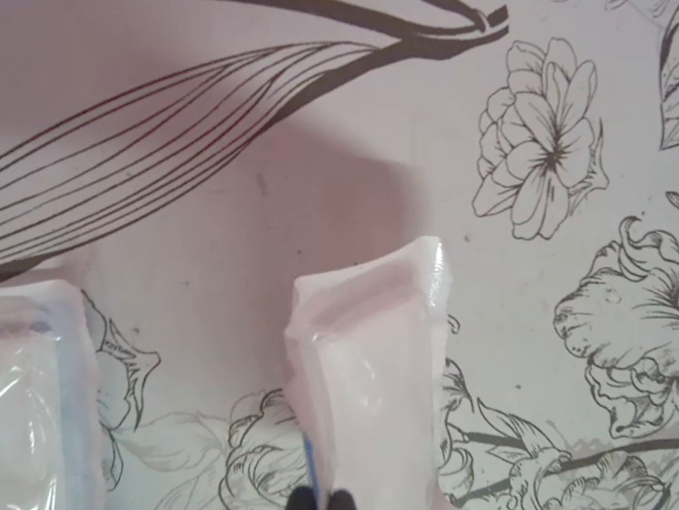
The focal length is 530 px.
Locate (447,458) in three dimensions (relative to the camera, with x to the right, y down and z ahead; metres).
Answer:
(0.038, 0.067, 0.194)

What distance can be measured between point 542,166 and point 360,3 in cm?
8.3

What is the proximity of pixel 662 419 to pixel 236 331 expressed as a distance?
175 mm

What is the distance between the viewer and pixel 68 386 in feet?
0.494

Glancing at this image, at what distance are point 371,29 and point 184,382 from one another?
0.117 meters

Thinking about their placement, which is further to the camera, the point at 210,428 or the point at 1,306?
the point at 210,428

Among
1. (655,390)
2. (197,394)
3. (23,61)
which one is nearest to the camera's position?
(23,61)

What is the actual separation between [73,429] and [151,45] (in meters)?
0.105

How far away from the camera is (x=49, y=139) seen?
142 mm

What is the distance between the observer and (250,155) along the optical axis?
158 mm

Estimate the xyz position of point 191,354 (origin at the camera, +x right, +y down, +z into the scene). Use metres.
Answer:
(-0.045, 0.028, 0.161)

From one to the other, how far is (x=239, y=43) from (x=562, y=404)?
167 millimetres

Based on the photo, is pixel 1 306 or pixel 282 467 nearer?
pixel 1 306

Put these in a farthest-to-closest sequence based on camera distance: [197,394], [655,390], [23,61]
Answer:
[655,390] > [197,394] > [23,61]

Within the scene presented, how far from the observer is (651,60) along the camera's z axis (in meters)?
0.194

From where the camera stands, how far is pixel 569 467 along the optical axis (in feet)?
0.689

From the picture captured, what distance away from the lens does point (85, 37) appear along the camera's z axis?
14.0 centimetres

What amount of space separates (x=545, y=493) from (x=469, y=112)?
5.43 inches

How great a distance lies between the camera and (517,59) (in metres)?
0.178

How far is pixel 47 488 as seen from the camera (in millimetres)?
151

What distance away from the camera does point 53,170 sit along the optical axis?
143 mm

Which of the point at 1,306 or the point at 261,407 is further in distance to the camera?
the point at 261,407

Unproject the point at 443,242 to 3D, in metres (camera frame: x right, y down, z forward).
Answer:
(0.035, -0.005, 0.181)
